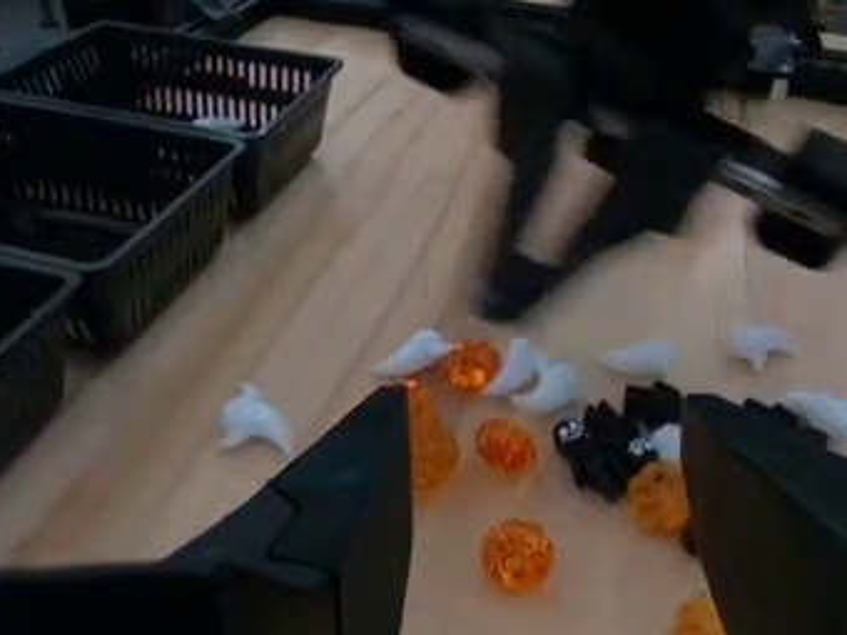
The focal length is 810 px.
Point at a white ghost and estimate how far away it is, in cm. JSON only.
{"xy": [250, 422], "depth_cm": 28.8}
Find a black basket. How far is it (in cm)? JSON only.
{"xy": [56, 188], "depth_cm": 39.9}
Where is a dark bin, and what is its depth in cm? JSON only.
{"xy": [168, 78], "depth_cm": 47.5}
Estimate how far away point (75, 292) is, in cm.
27.1
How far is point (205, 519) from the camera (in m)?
0.260
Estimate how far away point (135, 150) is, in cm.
37.7
